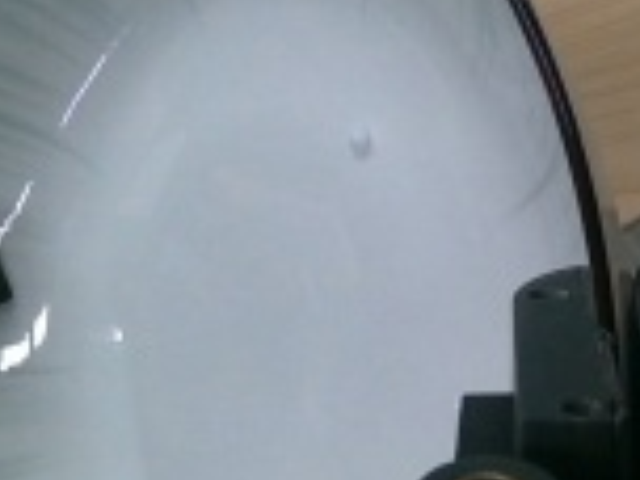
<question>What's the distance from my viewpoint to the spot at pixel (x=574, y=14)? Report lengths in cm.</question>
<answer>28.4 cm</answer>
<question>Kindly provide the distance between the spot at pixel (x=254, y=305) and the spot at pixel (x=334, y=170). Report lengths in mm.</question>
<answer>32 mm</answer>
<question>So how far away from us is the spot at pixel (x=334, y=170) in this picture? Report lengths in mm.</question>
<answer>163 mm</answer>
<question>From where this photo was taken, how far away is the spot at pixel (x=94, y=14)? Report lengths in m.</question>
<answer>0.190 m</answer>
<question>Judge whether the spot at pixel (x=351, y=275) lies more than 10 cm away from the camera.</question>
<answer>yes</answer>
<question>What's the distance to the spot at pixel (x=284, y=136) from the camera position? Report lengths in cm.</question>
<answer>17.2 cm</answer>
